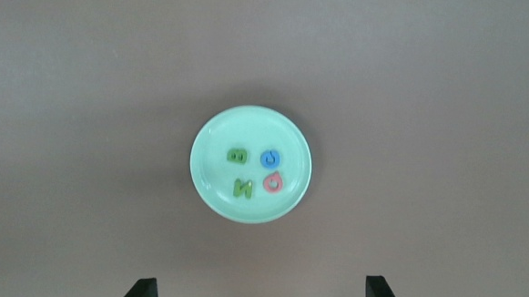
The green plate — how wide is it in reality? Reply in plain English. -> My estimate is 7.7 inches.
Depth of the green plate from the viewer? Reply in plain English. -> 23.4 inches from the camera.
